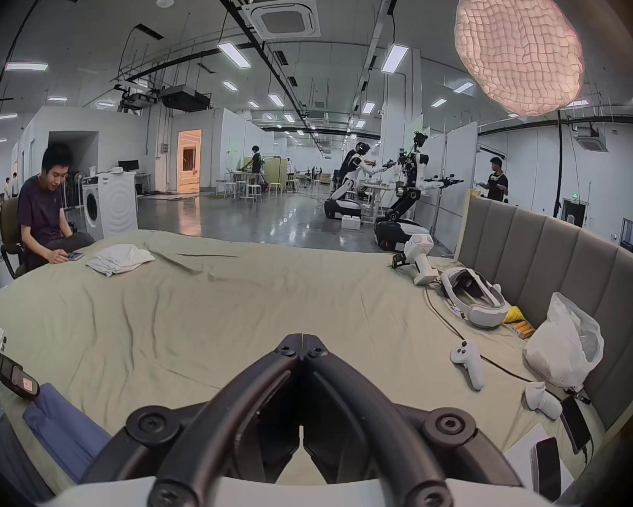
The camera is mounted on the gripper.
Point (448, 353) or point (456, 229): which one is farther away from the camera? Use a full sentence.

Of point (448, 353) and point (456, 229), the more remote from the camera is point (456, 229).

Ranking point (360, 215) and point (134, 293) by distance from the camera, which comes out farther? Use a full sentence.

Between point (360, 215) and point (134, 293), the object deeper in the scene is point (360, 215).

how far point (360, 215) from point (134, 293)
Use a full sentence.

Point (360, 215) and point (134, 293) sit about 372.6cm from each other.

Tell me the distance between point (295, 79) and point (448, 353). Use a full sentence.

The distance separating point (295, 79) and point (448, 353) is roughly 811.4cm.

